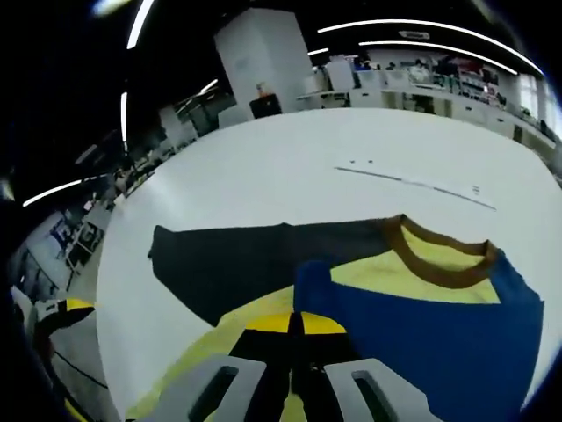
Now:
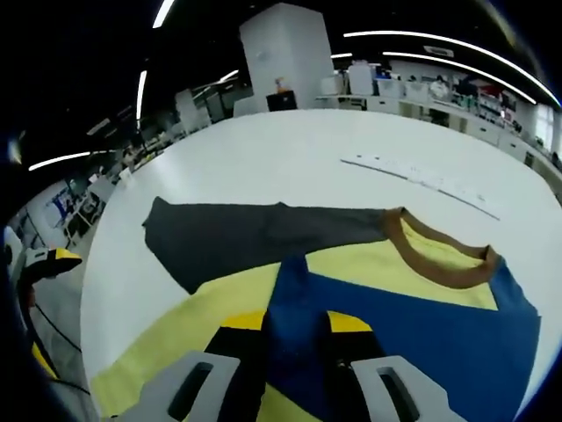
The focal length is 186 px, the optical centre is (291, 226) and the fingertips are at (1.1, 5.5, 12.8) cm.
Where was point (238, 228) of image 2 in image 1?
[246, 253]
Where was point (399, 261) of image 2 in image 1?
[404, 269]
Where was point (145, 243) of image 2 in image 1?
[154, 275]
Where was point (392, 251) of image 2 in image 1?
[397, 260]
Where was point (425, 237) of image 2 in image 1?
[426, 242]
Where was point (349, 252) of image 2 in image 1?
[358, 267]
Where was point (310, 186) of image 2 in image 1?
[309, 201]
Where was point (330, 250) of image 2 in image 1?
[339, 267]
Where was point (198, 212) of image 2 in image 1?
[203, 238]
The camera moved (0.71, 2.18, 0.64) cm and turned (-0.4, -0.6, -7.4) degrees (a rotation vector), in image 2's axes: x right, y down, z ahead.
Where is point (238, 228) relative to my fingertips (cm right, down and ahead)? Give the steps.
Same point in image 1: (246, 253)
Lens distortion: small
Corrected for the turn = (246, 253) rotated by (0.4, 0.6, 7.4) degrees = (245, 246)
Shift in y = 246 - 228 = 18 px
Pixels from centre = 246 - 226 = 20 px
Depth = (focal length * move down - pixels from centre * move ahead) / shift = (186 * 2.18 - 20 * 0.64) / 18 = (405.48 - 12.8) / 18 = 392.68 / 18 = 21.8 cm
Right of the camera = (x - centre x) * depth / focal length = (238 - 291) * 21.8 / 186 = -6.2 cm
Down from the camera = (y - centre y) * depth / focal length = (228 - 226) * 21.8 / 186 = 0.2 cm
From the fingertips = (right, down, depth) - fingertips = (-6.2, 0.2, 21.8) - (1.1, 5.5, 12.8) = (-7.3, -5.3, 9.0) cm
Would the fingertips close on that exact spot? no
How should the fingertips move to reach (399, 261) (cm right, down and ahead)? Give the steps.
Same point in image 1: (404, 269)
Lens distortion: too large to triangulate
Depth ~ 13.7 cm
Right of the camera ~ 9.2 cm
Down from the camera ~ 3.0 cm
From the fingertips = (right, down, depth) - fingertips = (9.2, 3.0, 13.7) - (1.1, 5.5, 12.8) = (8.1, -2.5, 0.9) cm
Would the fingertips close on that exact spot? no
